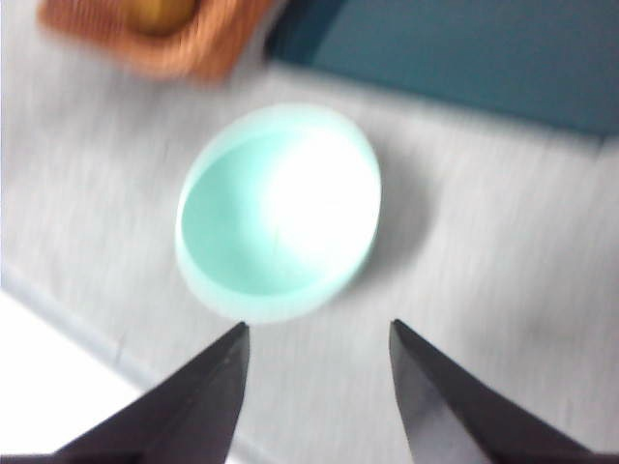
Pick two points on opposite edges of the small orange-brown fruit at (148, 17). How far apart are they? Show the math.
Real size ≈ 5.2 cm
Edges: (125, 17), (190, 17)
Size in the image = 190 − 125 = 65 px
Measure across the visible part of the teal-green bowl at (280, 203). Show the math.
Real size ≈ 16.0 cm
Edges: (256, 321), (300, 104)
Size in the image = √((300 − 256)² + (321 − 104)²) = 221 px
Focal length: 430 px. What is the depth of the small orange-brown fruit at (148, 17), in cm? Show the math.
Depth = focal length × real size / size in the image = 430 × 5.2 / 65 = 34.4 cm
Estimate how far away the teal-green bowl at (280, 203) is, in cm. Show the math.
Depth = focal length × real size / size in the image = 430 × 16.0 / 221 = 31.1 cm
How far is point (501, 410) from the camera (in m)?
0.08
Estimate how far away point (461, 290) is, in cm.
24.7
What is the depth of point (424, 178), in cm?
27.5
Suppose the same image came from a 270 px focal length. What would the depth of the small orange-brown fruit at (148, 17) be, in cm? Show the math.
Depth = focal length × real size / size in the image = 270 × 5.2 / 65 = 21.6 cm
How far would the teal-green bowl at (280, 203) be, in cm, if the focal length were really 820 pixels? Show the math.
Depth = focal length × real size / size in the image = 820 × 16.0 / 221 = 59.4 cm
